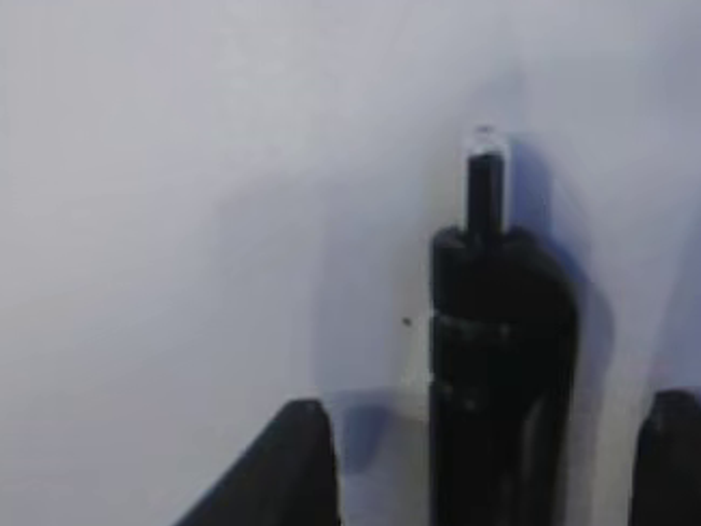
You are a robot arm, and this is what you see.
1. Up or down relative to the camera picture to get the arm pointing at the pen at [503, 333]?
up
